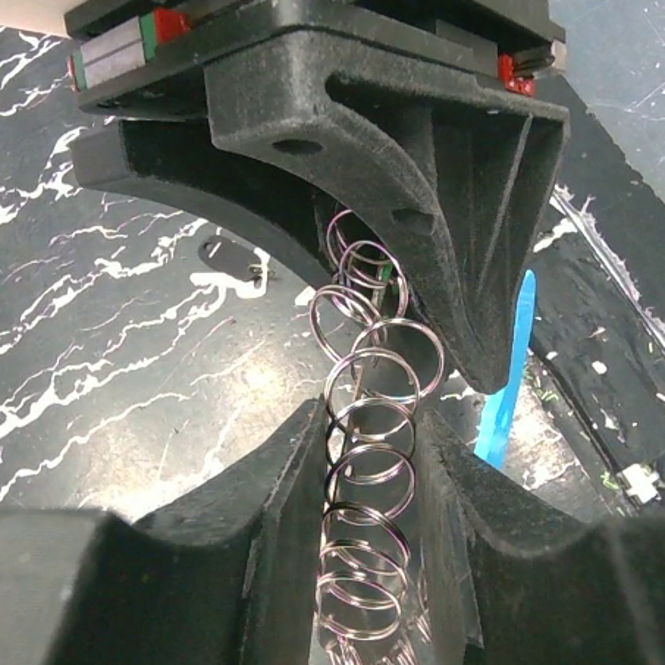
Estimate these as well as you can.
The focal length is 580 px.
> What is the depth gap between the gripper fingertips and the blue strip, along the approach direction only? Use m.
0.044
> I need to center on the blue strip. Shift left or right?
right
